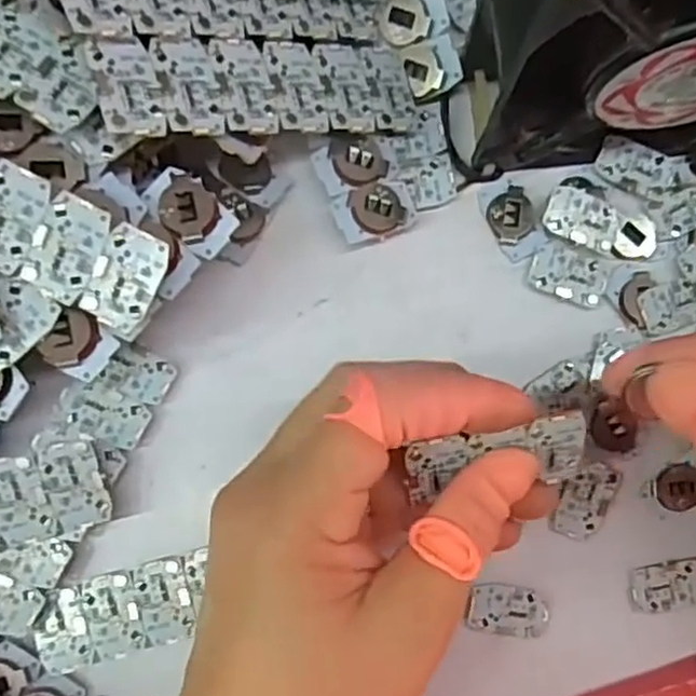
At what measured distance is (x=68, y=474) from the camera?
25.7 cm

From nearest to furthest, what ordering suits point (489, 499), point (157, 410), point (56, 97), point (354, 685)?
point (354, 685)
point (489, 499)
point (56, 97)
point (157, 410)

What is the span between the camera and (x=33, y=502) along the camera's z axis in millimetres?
254

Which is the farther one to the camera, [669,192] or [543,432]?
[669,192]

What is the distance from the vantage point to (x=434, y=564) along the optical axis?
190 mm

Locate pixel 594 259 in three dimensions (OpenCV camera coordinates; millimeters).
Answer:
(95, -32, 281)

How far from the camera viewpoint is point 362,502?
187 mm

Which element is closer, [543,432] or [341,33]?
[543,432]

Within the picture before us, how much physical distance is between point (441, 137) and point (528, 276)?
61mm

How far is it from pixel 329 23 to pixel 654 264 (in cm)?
14.6

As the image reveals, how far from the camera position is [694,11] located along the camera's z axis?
0.672ft

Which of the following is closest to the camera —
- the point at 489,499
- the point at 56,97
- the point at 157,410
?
the point at 489,499

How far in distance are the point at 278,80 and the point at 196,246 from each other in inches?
2.43

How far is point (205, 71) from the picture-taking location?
25.2 cm

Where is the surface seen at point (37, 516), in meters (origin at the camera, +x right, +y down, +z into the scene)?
(-0.103, 0.058, 0.255)

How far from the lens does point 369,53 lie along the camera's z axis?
0.283 m

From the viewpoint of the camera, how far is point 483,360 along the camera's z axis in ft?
0.918

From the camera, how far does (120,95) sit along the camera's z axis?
239 millimetres

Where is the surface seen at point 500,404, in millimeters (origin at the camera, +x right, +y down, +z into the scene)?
(42, 16, 198)

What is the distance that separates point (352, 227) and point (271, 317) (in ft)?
0.146

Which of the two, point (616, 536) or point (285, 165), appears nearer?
point (616, 536)

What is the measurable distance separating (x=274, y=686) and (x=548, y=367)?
159mm
